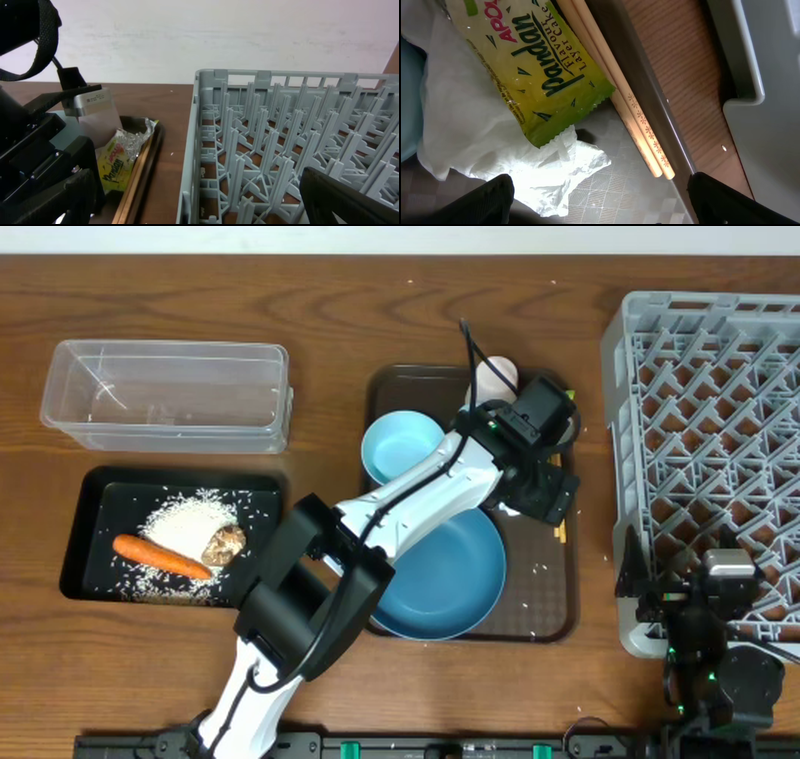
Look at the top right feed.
the chopsticks at <632, 118> in-plane end effector correction ... right by 0.8 inches; up by 0.4 inches
sideways alignment to the crumpled tissue at <544, 174> ... left by 1.2 inches
hand lateral shift for the snack wrapper at <531, 68> ... left by 1.3 inches
